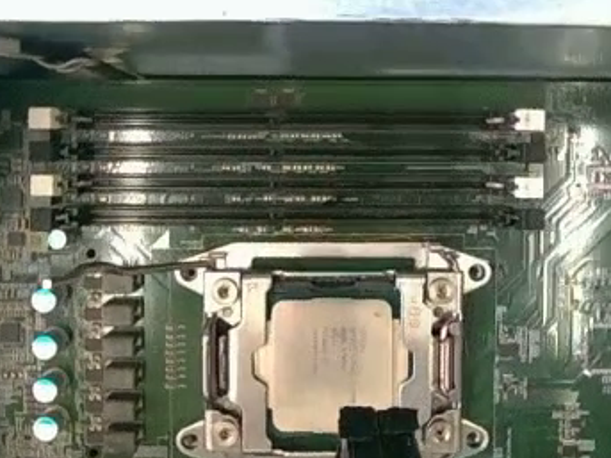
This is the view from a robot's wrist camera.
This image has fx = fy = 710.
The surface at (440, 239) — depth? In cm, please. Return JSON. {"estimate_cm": 23.1}
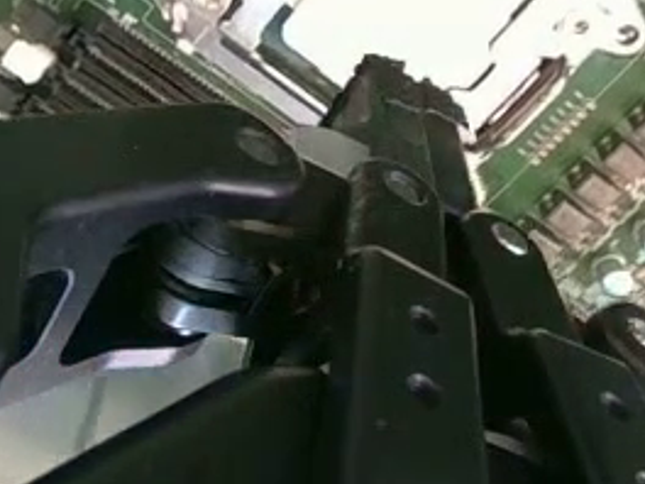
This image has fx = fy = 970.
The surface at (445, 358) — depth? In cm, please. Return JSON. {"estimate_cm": 8.9}
